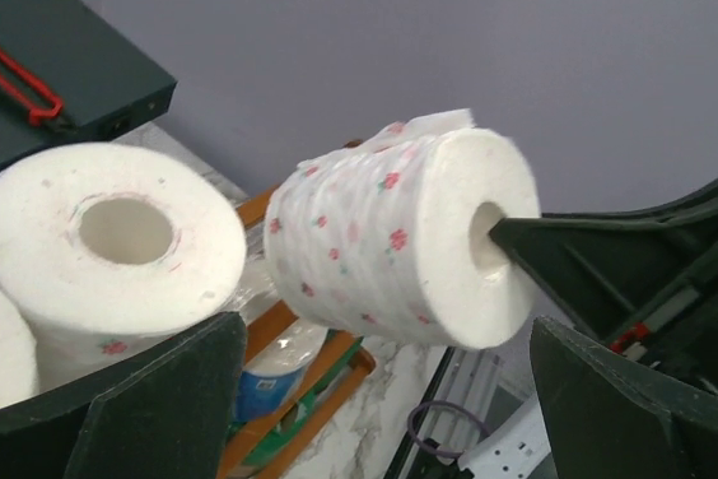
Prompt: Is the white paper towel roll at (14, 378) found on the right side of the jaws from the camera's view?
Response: No.

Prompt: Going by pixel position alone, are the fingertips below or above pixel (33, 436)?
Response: Above.

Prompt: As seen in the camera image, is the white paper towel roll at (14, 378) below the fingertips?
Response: Yes.

